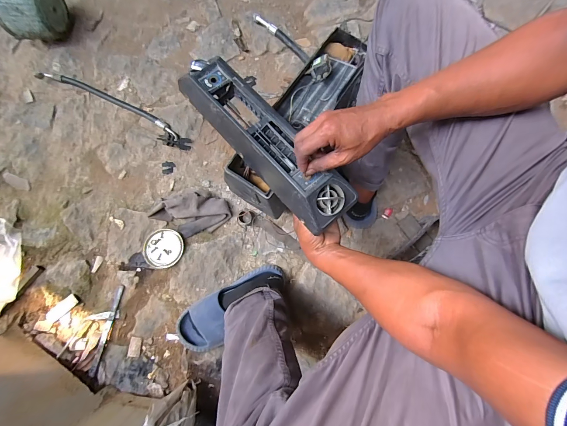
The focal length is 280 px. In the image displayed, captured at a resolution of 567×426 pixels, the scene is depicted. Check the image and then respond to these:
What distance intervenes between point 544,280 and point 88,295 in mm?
904

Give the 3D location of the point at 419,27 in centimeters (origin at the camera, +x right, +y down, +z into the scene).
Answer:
(20.4, -27.8, 42.4)

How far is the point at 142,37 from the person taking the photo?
93.9cm

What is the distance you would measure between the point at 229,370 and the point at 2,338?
61.0cm

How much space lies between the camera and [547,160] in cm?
37.9

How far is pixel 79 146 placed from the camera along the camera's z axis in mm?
845

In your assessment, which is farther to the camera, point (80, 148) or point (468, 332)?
point (80, 148)

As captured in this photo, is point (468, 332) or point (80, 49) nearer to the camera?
point (468, 332)

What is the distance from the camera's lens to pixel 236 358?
1.569 feet

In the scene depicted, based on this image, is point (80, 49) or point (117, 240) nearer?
point (117, 240)

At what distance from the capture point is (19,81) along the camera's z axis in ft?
2.92

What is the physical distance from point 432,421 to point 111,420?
62.6 cm

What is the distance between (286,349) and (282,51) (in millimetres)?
900

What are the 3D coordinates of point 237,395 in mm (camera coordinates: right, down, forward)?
(-62, 247, 384)

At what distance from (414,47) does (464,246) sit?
1.010ft

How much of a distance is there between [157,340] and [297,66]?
0.91 metres

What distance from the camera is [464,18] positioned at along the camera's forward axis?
403 millimetres

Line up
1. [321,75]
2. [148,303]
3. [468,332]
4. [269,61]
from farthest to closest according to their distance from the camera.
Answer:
[269,61] → [148,303] → [321,75] → [468,332]

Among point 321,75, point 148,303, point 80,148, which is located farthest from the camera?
point 80,148

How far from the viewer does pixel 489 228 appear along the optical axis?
13.91 inches

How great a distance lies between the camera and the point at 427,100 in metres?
0.36

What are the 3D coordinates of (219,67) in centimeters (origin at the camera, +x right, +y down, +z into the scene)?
(-11.3, -25.5, 49.7)

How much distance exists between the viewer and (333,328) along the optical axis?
72.7cm
